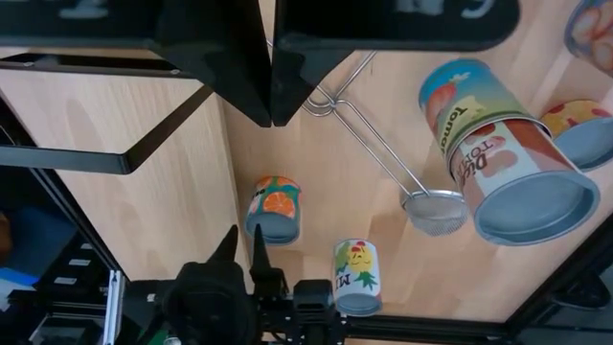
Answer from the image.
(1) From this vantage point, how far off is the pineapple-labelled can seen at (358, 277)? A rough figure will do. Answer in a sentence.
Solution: The camera's distance to the pineapple-labelled can seen at (358, 277) comes out to 41 centimeters.
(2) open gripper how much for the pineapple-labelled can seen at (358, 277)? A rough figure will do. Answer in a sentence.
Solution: Side to side, the width of the pineapple-labelled can seen at (358, 277) is about 6 centimeters.
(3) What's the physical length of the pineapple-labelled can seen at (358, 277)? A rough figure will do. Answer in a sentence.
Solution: The true length of the pineapple-labelled can seen at (358, 277), not its pixel size, is 10 centimeters.
